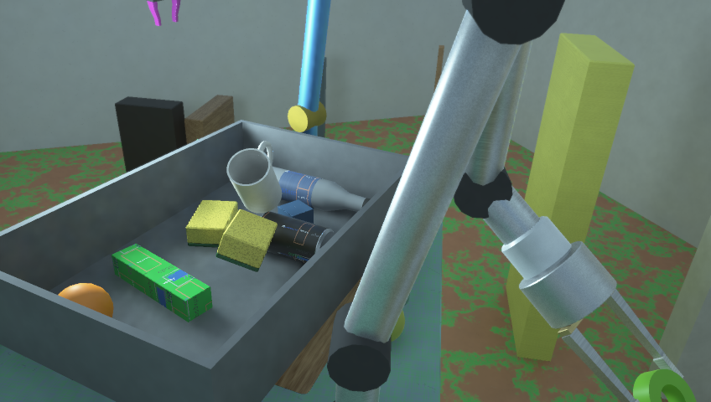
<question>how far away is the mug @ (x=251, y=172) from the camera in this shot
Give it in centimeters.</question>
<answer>about 90.5 centimeters</answer>
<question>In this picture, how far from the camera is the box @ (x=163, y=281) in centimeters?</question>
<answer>about 76.1 centimeters</answer>
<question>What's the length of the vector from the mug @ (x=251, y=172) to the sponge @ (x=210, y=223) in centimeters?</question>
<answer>about 11.2 centimeters</answer>
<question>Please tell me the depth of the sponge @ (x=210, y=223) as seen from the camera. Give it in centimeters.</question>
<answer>about 91.0 centimeters</answer>
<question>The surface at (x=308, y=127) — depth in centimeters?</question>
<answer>about 113.3 centimeters</answer>
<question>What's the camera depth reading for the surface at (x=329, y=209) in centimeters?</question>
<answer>about 102.3 centimeters</answer>
